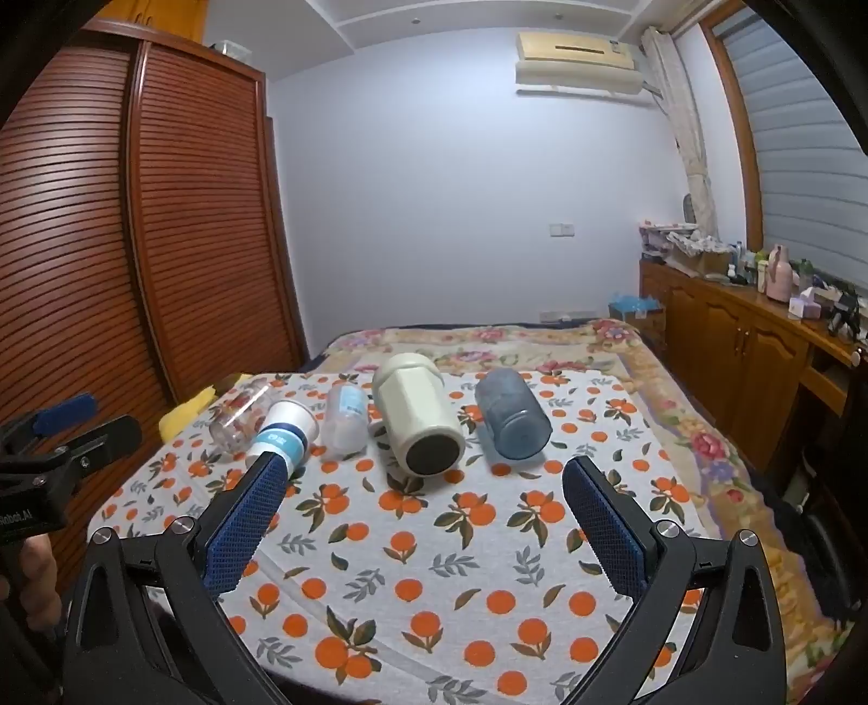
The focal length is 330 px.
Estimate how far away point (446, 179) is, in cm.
199.3
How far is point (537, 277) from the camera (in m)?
2.16
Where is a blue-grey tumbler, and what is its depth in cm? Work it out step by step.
Location: (512, 415)
Opposite edges: (486, 430), (536, 399)
Size in the image = sqrt((536 - 486)^2 + (430 - 399)^2) = 59 px
True size: about 6.3 cm
Distance = focal length * true size / size in the image = 330 * 6.3 / 59 = 35.2 cm
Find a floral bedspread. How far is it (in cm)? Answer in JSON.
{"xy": [487, 337], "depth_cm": 146.0}
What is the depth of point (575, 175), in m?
1.83
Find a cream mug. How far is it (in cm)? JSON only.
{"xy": [421, 415], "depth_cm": 31.5}
